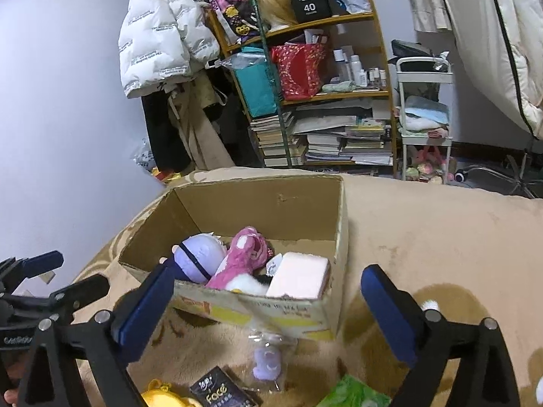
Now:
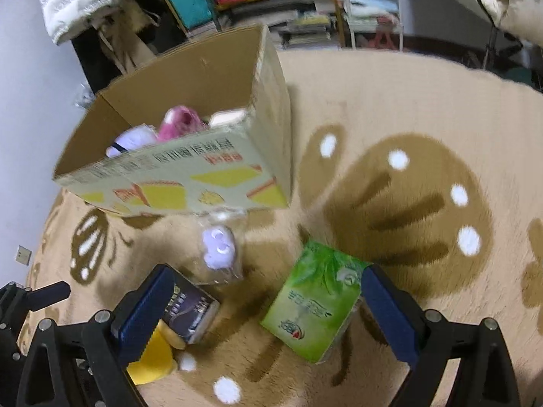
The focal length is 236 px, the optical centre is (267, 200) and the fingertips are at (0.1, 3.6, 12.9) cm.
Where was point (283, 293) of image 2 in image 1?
out of view
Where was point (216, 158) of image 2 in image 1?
[289, 312]
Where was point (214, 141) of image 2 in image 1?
[294, 306]
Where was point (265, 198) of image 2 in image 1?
[316, 336]
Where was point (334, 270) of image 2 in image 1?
[360, 400]
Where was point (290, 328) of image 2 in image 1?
out of view
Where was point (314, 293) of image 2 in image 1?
out of view
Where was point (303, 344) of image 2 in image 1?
out of view
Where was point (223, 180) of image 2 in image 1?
[287, 322]
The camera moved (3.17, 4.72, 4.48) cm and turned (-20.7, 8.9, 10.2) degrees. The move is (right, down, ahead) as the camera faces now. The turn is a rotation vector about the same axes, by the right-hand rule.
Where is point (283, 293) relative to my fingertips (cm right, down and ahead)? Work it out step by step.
Match in image 1: out of view, so can't triangulate
Depth ≈ 15.2 cm
Right of the camera ≈ 1.1 cm
Down from the camera ≈ 6.4 cm
From the fingertips = (right, down, depth) - fingertips = (1.1, 6.4, 15.2) - (0.1, 3.6, 12.9) = (1.0, 2.8, 2.3) cm
Between the fingers? no
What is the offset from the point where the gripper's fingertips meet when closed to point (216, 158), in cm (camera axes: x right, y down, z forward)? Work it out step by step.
Match in image 1: (289, 312)
Lens distortion: too large to triangulate
Depth ≈ 14.6 cm
Right of the camera = (x - centre x) * depth / focal length = (216 - 267) * 14.6 / 236 = -3.2 cm
Down from the camera = (y - centre y) * depth / focal length = (158 - 200) * 14.6 / 236 = -2.6 cm
From the fingertips = (right, down, depth) - fingertips = (-3.2, -2.6, 14.6) - (0.1, 3.6, 12.9) = (-3.3, -6.2, 1.7) cm
Between the fingers? no
